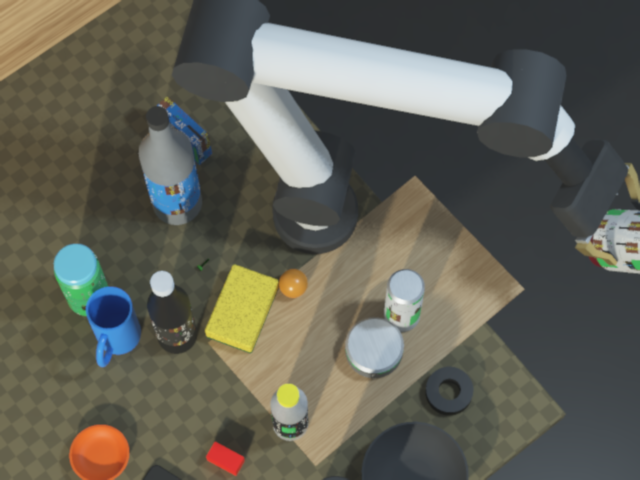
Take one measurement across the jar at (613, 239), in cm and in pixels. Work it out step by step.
Actual span ≈ 8.6 cm
Endpoints: (613, 209), (613, 270)
Span in the image = 270 - 209 = 61 px
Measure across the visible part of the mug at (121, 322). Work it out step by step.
Actual span ≈ 6.8 cm
Endpoints: (93, 329), (137, 319)
Span in the image = √((137 - 93)² + (329 - 319)²) = 45 px
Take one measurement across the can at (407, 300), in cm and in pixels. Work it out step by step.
Actual span ≈ 5.1 cm
Endpoints: (386, 297), (421, 303)
Span in the image = √((421 - 386)² + (303 - 297)²) = 36 px
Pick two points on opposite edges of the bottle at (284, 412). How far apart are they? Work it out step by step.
Actual span ≈ 5.0 cm
Endpoints: (271, 412), (307, 412)
Span in the image = 307 - 271 = 36 px
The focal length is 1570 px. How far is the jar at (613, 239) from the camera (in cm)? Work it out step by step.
Distance = focal length · actual span / span in the image = 1570 · 8.6 / 61 = 221.3 cm
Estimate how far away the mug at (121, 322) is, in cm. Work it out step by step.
Distance = focal length · actual span / span in the image = 1570 · 6.8 / 45 = 237.2 cm
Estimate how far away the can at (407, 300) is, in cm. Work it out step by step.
Distance = focal length · actual span / span in the image = 1570 · 5.1 / 36 = 222.4 cm
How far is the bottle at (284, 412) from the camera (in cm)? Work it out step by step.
Distance = focal length · actual span / span in the image = 1570 · 5.0 / 36 = 218.1 cm
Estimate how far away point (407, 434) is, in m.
2.245
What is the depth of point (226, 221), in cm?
239.3
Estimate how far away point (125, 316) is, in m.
2.334
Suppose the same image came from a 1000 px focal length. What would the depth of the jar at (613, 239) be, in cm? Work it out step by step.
Distance = focal length · actual span / span in the image = 1000 · 8.6 / 61 = 141.0 cm
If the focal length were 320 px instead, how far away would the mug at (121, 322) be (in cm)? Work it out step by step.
Distance = focal length · actual span / span in the image = 320 · 6.8 / 45 = 48.4 cm
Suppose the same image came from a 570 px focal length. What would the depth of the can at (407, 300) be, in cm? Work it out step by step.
Distance = focal length · actual span / span in the image = 570 · 5.1 / 36 = 80.8 cm
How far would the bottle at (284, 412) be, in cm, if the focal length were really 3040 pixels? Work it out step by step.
Distance = focal length · actual span / span in the image = 3040 · 5.0 / 36 = 422.2 cm
